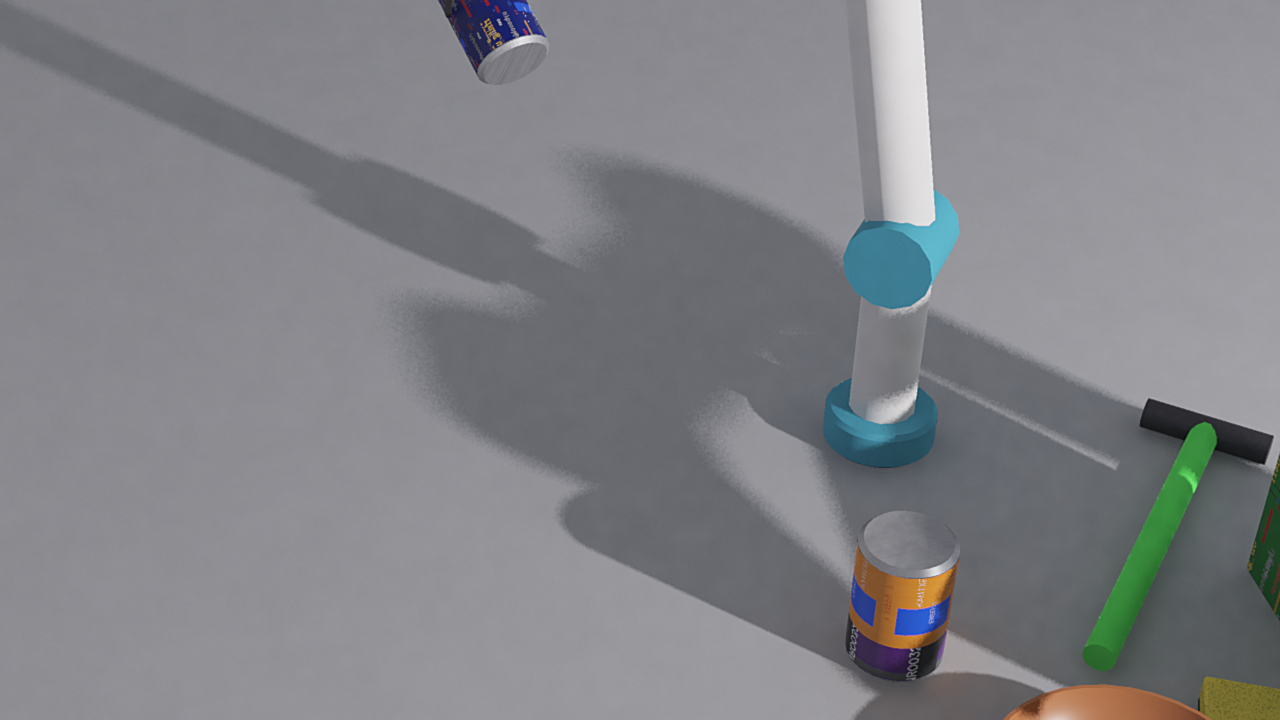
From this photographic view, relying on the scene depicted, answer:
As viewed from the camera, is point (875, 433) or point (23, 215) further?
point (23, 215)

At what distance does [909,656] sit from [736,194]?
2.418 ft

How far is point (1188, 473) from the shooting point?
1531 millimetres

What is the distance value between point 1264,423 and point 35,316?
1.140m

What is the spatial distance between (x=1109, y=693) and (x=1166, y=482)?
0.293m

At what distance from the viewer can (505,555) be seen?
1461 millimetres

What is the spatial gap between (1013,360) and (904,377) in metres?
0.213

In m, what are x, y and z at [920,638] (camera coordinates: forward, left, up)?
(1.327, -0.204, -0.203)

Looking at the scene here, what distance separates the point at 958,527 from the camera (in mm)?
1504

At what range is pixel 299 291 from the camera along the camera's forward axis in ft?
5.815

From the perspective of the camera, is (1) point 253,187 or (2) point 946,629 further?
(1) point 253,187

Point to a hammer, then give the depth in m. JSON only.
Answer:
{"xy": [1166, 515], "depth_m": 1.484}

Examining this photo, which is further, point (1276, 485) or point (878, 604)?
point (1276, 485)

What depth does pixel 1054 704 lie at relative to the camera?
4.217 ft

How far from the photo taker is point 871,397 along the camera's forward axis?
61.01 inches

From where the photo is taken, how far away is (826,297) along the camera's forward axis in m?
1.788

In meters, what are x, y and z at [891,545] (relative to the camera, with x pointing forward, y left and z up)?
(1.314, -0.181, -0.134)

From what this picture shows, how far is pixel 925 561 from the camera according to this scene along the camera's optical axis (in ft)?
4.267
